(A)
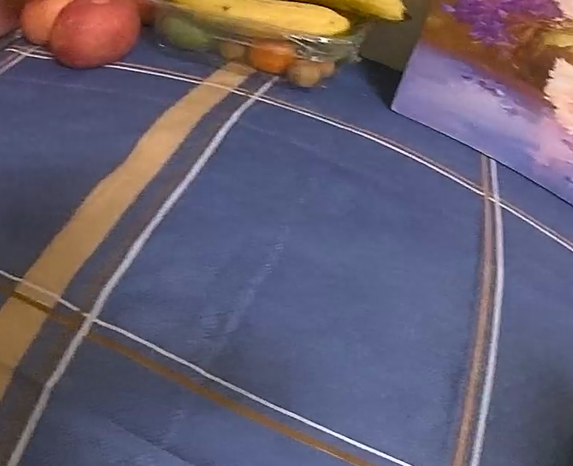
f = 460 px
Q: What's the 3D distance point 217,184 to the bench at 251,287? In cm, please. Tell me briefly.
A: The distance is about 7.6 centimetres.
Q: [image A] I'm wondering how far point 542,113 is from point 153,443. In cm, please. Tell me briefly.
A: Approximately 38.3 centimetres.
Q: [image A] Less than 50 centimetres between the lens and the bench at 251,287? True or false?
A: true
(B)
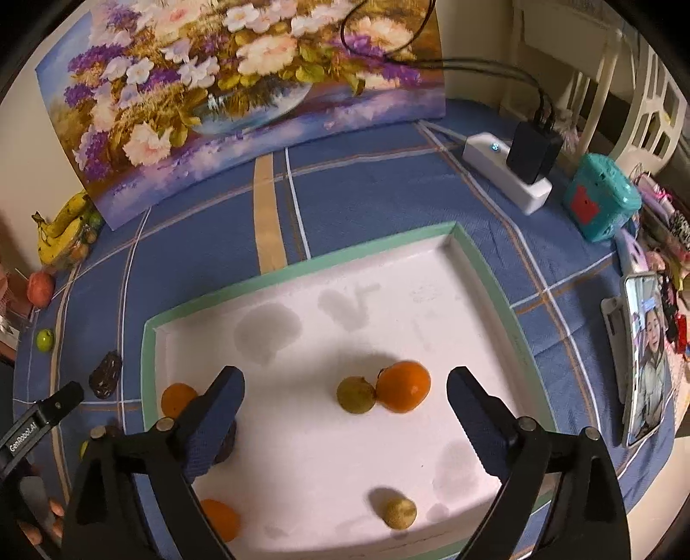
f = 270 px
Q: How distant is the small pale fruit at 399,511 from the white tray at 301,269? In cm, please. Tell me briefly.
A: 18.6 centimetres
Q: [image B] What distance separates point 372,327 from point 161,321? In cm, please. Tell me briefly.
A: Somewhere around 18.6 centimetres.
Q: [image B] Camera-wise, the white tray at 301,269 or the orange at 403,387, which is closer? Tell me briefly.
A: Closer: the orange
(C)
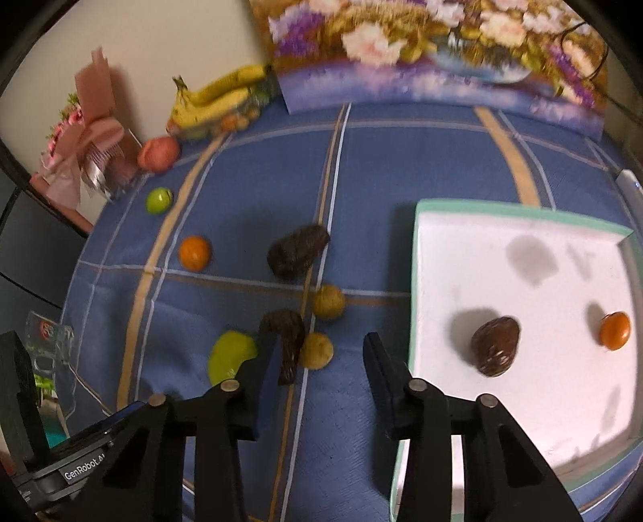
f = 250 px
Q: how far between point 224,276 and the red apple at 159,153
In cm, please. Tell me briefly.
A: ~33.0 centimetres
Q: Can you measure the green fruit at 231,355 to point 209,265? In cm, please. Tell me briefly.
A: Estimated: 11.7 centimetres.
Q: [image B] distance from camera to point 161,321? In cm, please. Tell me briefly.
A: It's 19.6 centimetres away.
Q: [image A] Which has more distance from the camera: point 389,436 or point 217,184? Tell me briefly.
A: Point 217,184, by depth.
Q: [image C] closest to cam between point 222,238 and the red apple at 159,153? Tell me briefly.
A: Looks like point 222,238.
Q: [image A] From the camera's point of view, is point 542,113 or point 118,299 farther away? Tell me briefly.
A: That's point 542,113.
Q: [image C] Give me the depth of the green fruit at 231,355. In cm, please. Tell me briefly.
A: Somewhere near 15.7 centimetres.
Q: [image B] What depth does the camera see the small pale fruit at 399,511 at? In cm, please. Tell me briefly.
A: Approximately 12.0 centimetres.
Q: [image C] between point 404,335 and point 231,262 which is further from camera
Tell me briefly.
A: It's point 231,262.
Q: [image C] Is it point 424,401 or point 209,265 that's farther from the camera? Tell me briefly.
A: Point 209,265.
